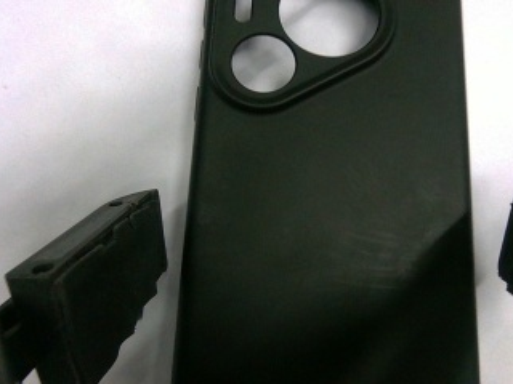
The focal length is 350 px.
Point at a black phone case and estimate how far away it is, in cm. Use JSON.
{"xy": [326, 293], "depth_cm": 8.2}
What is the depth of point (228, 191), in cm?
8.4
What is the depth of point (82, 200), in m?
0.097
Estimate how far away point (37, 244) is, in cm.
9.4
